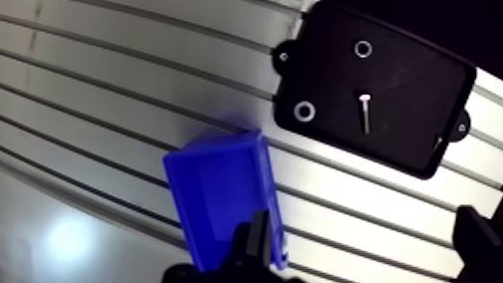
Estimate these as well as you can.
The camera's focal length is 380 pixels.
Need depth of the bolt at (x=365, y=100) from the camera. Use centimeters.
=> Looks like 41 cm.
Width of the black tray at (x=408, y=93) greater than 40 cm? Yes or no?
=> no
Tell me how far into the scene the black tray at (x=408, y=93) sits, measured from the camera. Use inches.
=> 16 in or so.
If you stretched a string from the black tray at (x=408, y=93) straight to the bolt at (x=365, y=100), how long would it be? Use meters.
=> I'd say 0.05 m.
